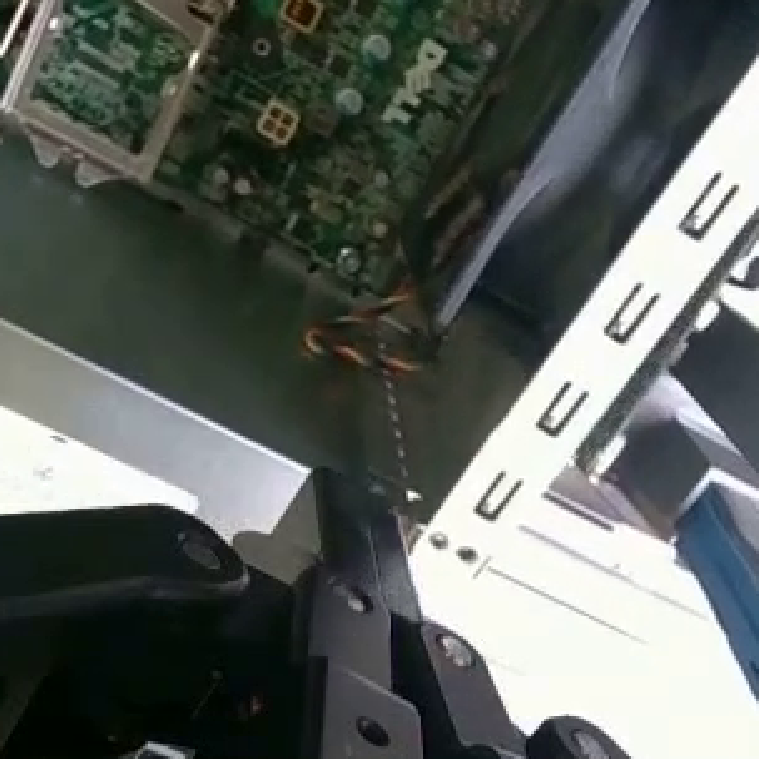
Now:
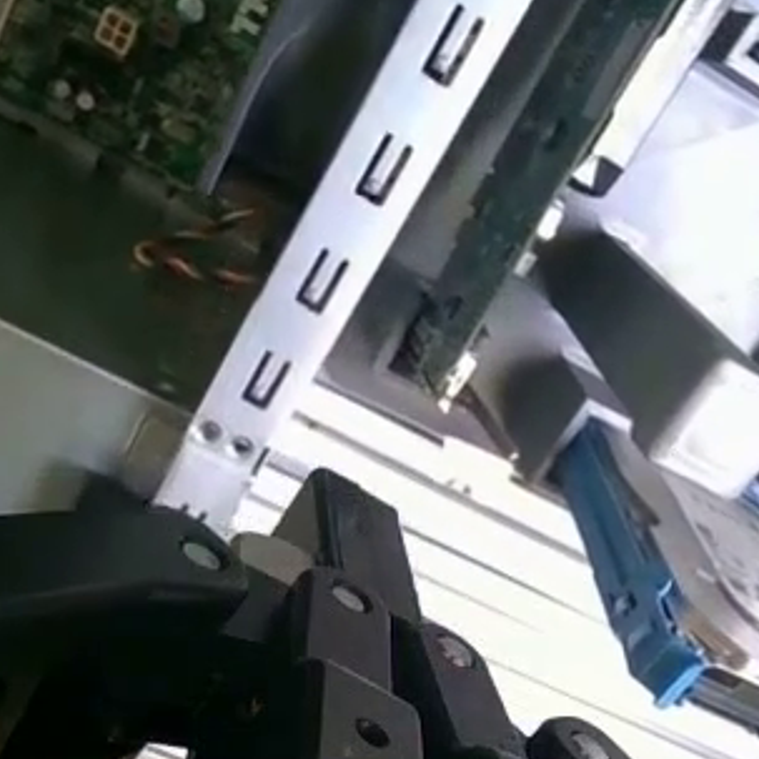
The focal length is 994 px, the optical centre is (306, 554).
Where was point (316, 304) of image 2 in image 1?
[554, 429]
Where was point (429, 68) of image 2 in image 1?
[684, 227]
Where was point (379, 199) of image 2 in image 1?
[623, 338]
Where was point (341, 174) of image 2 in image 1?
[592, 317]
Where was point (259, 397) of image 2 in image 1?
[489, 511]
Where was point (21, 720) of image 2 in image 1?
on the gripper
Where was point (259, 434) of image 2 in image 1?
[484, 544]
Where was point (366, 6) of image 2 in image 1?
[614, 160]
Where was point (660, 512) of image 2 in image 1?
out of view
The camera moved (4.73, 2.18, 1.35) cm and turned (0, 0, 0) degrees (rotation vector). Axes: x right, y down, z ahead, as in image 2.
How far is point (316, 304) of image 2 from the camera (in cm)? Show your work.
Same point in image 1: (554, 429)
Lens distortion: small
Corrected for the turn = (554, 429) rotated by (0, 0, 0) degrees = (554, 429)
Parallax in x = 554 - 316 = 238 px
Pixels from centre = 554 - 306 = 248 px
Depth = (focal length * move right - pixels from centre * move ahead) / parallax = (994 * 4.73 - 248 * 1.35) / 238 = (4701.62 - 334.8) / 238 = 4366.82 / 238 = 18.3 cm
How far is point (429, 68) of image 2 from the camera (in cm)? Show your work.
Same point in image 1: (684, 227)
Lens distortion: small
Corrected for the turn = (684, 227) rotated by (0, 0, 0) degrees = (684, 227)
Parallax in x = 684 - 429 = 255 px
Pixels from centre = 684 - 306 = 378 px
Depth = (focal length * move right - pixels from centre * move ahead) / parallax = (994 * 4.73 - 378 * 1.35) / 255 = (4701.62 - 510.3) / 255 = 4191.32 / 255 = 16.4 cm
